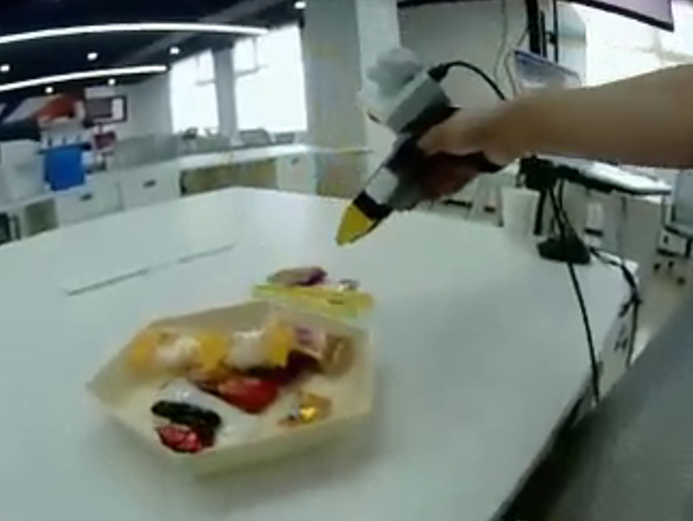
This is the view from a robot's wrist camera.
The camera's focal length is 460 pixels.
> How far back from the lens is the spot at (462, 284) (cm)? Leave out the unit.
56.9
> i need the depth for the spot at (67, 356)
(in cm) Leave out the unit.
37.2
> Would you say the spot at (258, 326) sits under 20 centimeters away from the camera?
nope
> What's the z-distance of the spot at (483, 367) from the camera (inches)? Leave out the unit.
14.7
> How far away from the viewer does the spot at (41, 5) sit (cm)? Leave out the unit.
328.6
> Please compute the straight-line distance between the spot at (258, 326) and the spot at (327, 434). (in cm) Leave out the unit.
17.2
